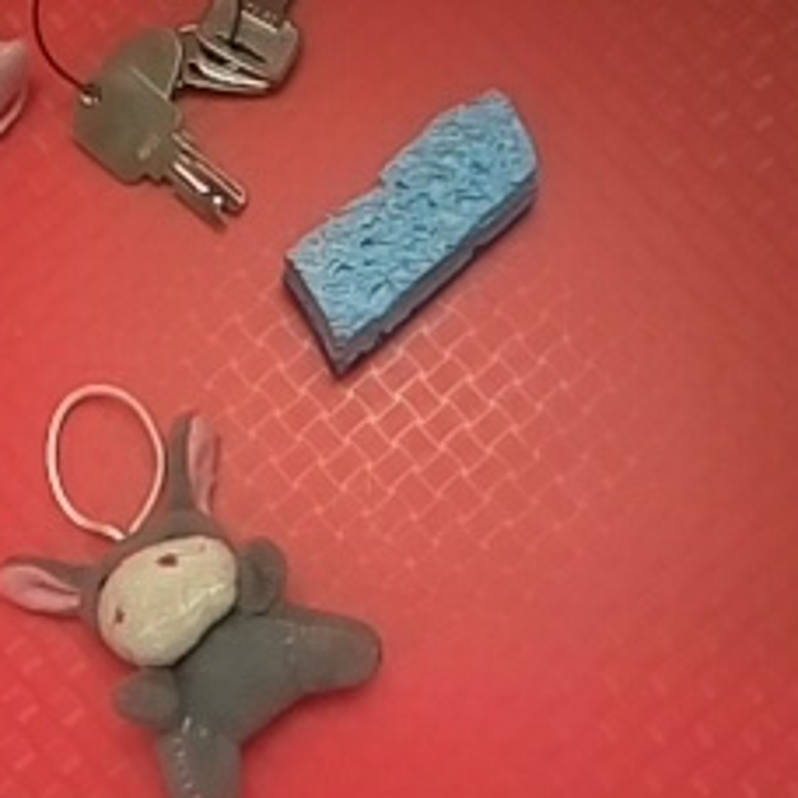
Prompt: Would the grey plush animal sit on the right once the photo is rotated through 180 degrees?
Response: Yes

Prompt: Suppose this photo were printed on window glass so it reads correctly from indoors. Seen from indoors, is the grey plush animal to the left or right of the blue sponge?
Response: Left

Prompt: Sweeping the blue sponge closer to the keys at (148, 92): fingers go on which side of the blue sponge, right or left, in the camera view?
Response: Right

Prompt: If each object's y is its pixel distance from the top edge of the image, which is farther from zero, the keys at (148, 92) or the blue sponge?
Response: The blue sponge

